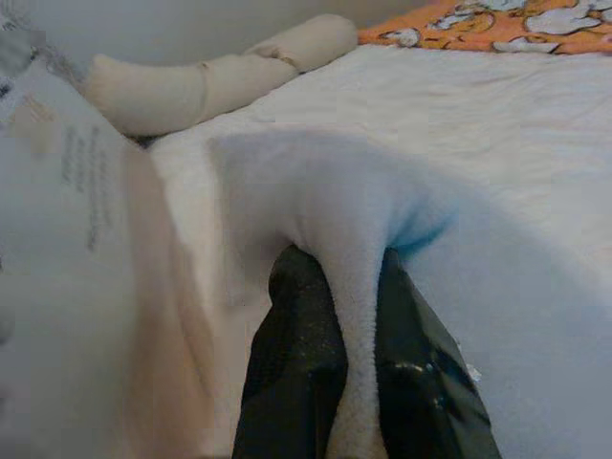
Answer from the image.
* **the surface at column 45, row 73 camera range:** 26.3 inches
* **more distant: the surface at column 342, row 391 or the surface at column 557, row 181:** The surface at column 557, row 181
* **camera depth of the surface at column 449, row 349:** 2.5 inches
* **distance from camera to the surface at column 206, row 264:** 19.2 inches
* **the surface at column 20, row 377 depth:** 7.4 inches
